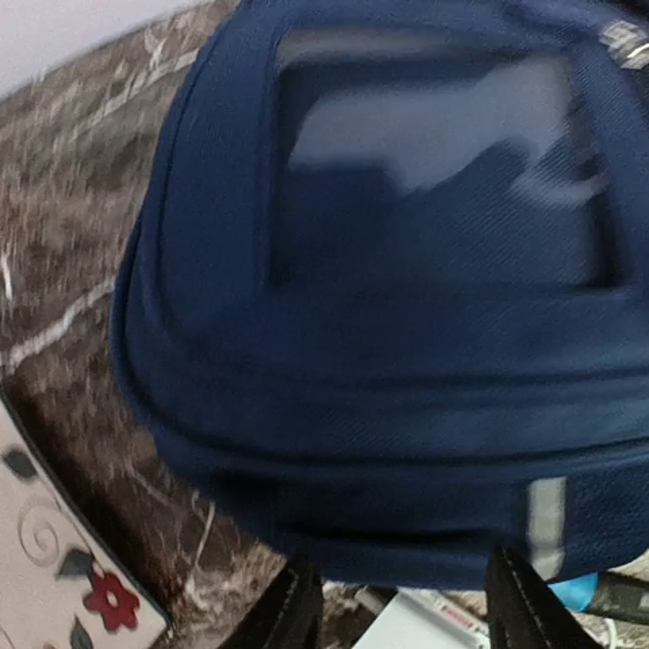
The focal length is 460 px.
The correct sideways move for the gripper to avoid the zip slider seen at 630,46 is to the left.
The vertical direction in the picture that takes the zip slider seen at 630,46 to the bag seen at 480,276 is down.
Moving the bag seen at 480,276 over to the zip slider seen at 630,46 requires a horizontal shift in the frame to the right.
